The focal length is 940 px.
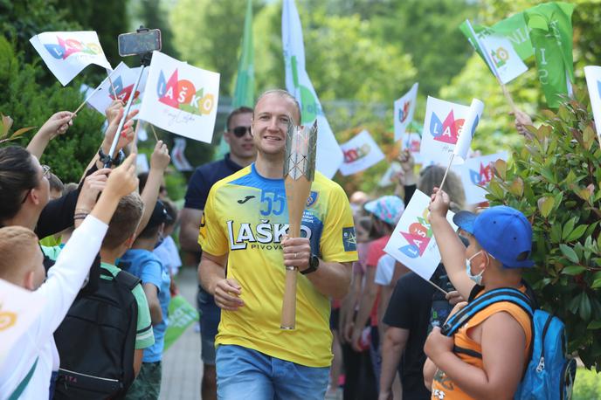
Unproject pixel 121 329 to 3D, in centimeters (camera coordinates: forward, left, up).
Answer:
(440, 84, -61)

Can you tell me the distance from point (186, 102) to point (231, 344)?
5.29 feet

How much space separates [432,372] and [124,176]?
170cm

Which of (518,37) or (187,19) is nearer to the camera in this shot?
(518,37)

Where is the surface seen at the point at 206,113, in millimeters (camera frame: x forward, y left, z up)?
(5781, 580, 537)

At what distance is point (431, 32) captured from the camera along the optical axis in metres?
67.6

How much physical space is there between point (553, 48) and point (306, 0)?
67.6 metres

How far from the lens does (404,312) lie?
5.62m

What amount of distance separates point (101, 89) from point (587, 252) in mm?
3346

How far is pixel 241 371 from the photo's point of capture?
4.77 metres

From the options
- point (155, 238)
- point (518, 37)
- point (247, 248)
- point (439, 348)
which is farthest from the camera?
point (518, 37)

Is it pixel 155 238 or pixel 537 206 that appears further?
pixel 155 238

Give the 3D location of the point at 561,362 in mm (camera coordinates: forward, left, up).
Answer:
(3824, -1066, -666)

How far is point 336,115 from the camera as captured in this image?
92.3ft

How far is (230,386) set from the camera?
189 inches

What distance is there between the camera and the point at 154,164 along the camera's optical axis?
5637 millimetres

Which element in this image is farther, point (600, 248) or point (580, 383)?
point (580, 383)

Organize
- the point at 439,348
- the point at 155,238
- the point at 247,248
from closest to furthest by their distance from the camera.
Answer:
the point at 439,348 < the point at 247,248 < the point at 155,238

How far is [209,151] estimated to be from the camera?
113ft

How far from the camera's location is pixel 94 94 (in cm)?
600

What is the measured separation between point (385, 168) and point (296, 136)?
19.3 metres

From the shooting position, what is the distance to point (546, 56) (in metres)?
6.57

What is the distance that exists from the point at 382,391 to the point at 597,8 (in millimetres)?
11681
